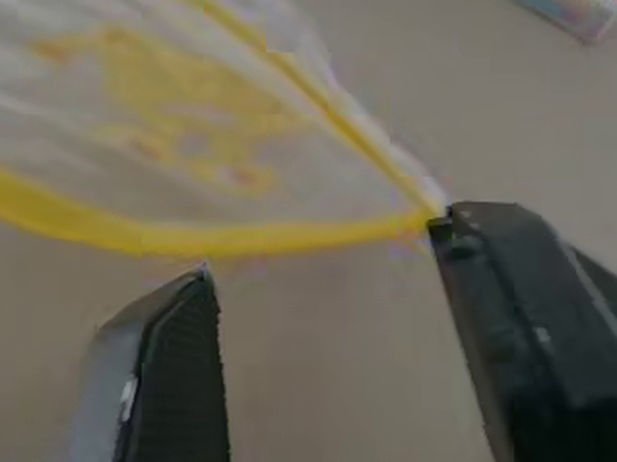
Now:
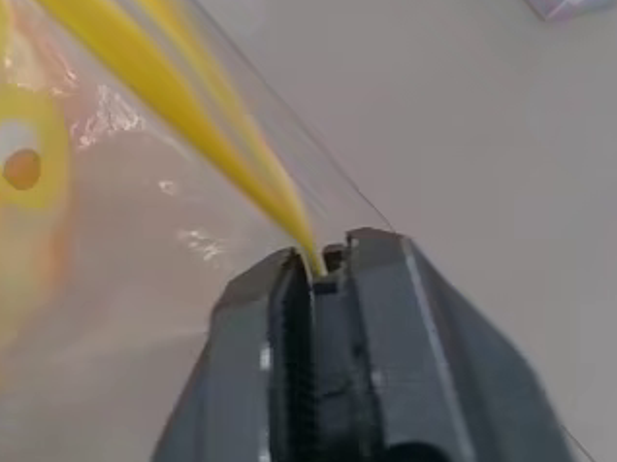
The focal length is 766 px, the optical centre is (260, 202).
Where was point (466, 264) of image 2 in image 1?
out of view
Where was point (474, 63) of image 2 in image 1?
[566, 104]
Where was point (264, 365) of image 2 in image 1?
moved
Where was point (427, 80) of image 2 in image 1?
[542, 135]
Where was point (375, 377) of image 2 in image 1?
on the gripper
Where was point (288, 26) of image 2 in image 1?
[385, 116]
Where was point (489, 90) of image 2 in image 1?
[598, 128]
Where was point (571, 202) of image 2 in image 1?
out of view
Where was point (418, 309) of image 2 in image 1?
on the gripper
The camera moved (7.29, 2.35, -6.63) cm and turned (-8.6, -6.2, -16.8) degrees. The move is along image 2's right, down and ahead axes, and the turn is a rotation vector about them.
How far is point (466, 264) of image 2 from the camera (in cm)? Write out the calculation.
Same point in image 1: out of view, so can't triangulate
Estimated depth ≈ 28.7 cm
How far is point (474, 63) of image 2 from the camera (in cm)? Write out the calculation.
Same point in image 1: (566, 104)
Lens distortion: small
Without the rotation = (566, 104) rotated by (8.6, 6.2, 16.8) degrees = (709, 91)
Parallax in x = 709 − 474 = 235 px
Pixels from centre = 709 − 260 = 449 px
Depth = (focal length × move right − pixels from centre × move ahead) / parallax = (766 × 7.29 − 449 × (-6.63)) / 235 = (5584.14 − (-2976.87)) / 235 = 8561.01 / 235 = 36.4 cm
